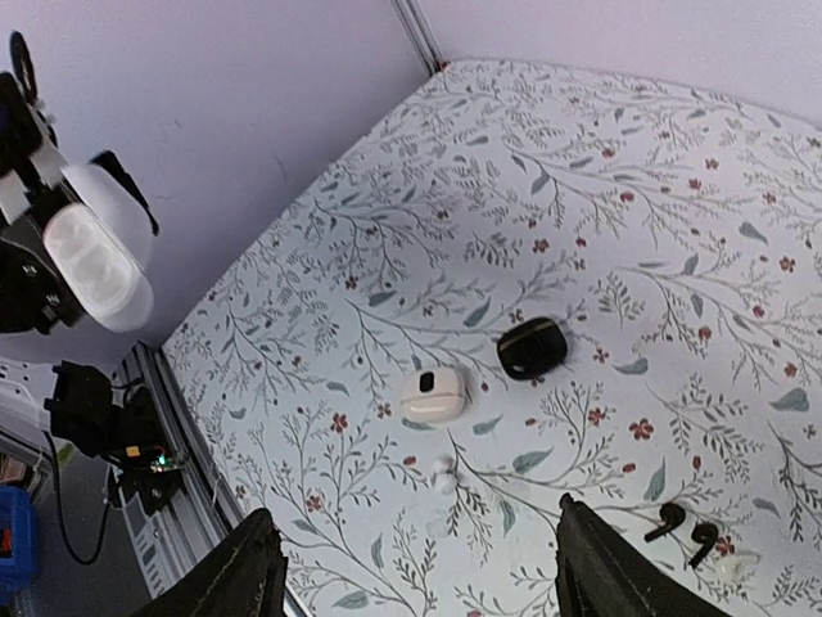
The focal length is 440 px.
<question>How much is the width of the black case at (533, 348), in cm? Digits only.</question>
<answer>5.4</answer>
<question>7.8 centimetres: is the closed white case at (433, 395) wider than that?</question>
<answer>no</answer>
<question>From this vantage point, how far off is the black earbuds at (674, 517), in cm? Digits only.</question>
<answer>22.1</answer>
